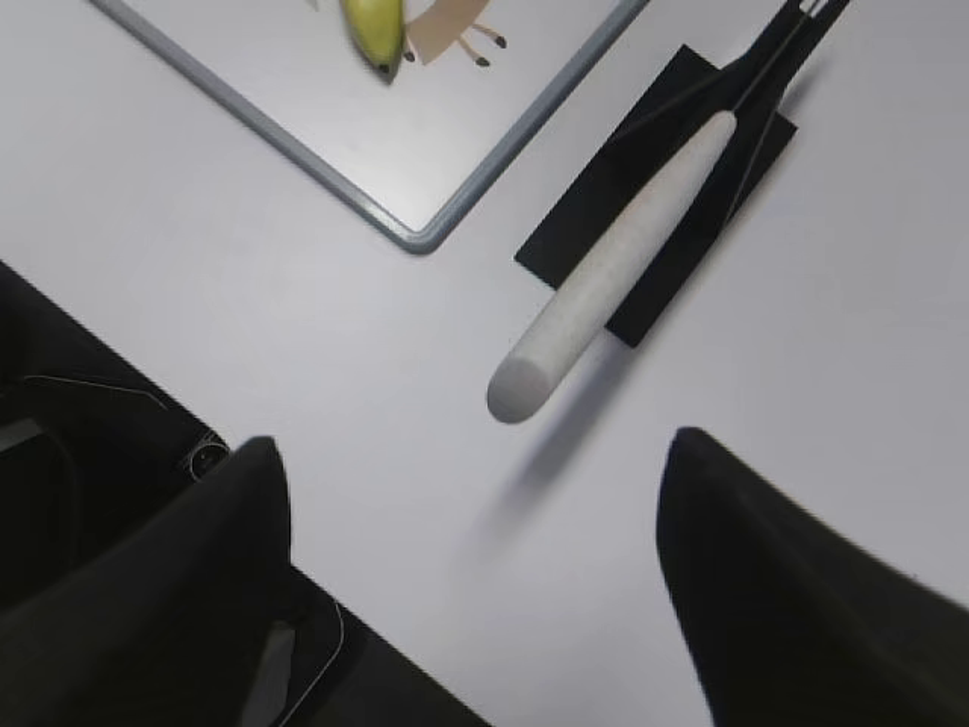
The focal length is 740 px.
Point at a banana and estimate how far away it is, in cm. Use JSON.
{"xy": [374, 21], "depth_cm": 36.4}
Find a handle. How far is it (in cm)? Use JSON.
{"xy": [607, 273], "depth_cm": 23.3}
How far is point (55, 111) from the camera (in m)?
0.37
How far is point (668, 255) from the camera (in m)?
0.39
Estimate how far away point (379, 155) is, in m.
0.38
